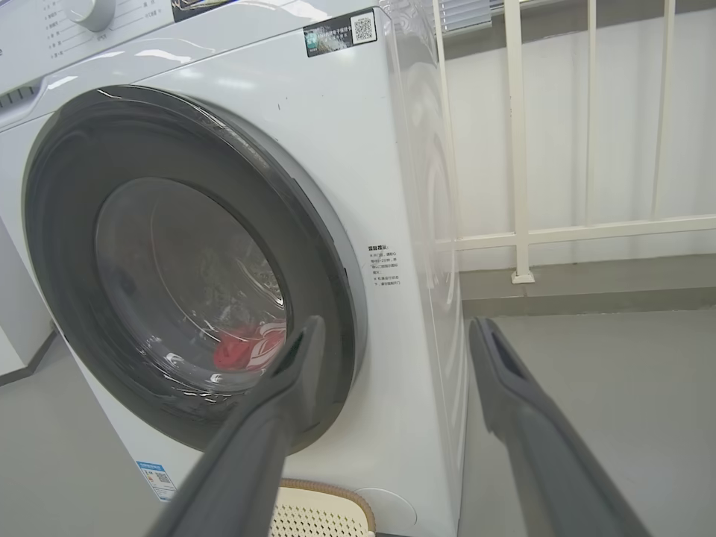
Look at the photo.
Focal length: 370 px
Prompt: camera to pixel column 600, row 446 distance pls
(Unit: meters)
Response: Pixel column 600, row 446 sits about 0.64 m away.

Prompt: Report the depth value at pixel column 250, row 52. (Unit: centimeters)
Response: 36 cm from the camera.

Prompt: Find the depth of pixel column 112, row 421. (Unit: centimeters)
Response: Depth: 66 cm.

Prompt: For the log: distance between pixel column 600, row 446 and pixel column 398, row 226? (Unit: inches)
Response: 25 in or so.

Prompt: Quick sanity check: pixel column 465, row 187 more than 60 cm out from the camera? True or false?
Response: True.

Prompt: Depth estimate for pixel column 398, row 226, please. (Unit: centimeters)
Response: Estimated at 38 cm.

